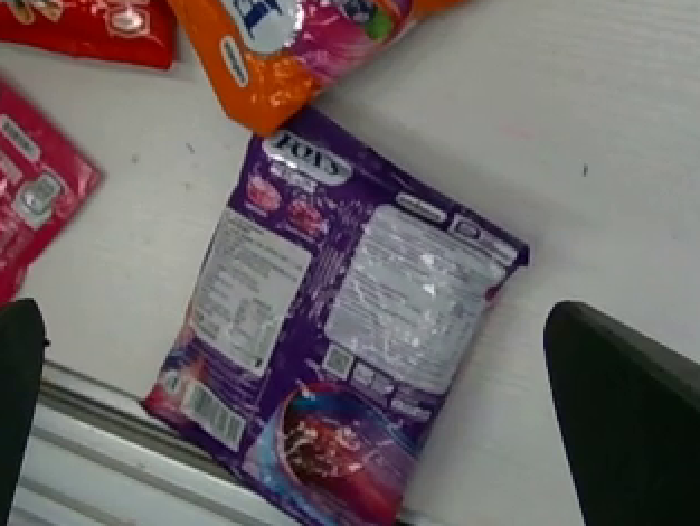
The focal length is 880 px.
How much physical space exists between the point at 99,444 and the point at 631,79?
1.006 ft

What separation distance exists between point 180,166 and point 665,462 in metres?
0.342

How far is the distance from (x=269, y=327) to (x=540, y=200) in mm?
126

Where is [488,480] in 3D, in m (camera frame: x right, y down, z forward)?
(0.059, 0.093, 0.388)

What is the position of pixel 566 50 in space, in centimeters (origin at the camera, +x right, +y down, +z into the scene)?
(8.8, -8.6, 35.7)

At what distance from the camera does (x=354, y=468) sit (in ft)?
1.228

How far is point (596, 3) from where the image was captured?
1.153 ft

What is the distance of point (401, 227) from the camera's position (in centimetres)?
35.7

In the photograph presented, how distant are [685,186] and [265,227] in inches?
6.76

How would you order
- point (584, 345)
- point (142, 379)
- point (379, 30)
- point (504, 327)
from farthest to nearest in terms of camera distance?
point (142, 379) > point (504, 327) > point (379, 30) > point (584, 345)

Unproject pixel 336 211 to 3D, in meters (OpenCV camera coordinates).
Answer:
(-0.006, -0.022, 0.367)

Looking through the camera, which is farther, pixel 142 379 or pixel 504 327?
pixel 142 379

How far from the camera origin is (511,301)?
0.376 m

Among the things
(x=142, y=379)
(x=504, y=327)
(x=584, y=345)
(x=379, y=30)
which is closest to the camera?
(x=584, y=345)

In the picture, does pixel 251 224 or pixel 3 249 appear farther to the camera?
pixel 3 249

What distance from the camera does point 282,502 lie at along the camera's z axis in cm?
39.4

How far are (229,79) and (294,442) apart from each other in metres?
0.159

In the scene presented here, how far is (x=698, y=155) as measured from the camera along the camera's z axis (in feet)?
1.136

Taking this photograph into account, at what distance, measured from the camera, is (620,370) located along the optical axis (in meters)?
0.118

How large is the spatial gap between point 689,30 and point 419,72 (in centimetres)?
10.8

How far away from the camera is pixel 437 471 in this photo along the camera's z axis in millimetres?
395

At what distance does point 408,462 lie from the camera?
37.1 centimetres

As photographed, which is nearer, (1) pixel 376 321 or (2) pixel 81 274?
(1) pixel 376 321
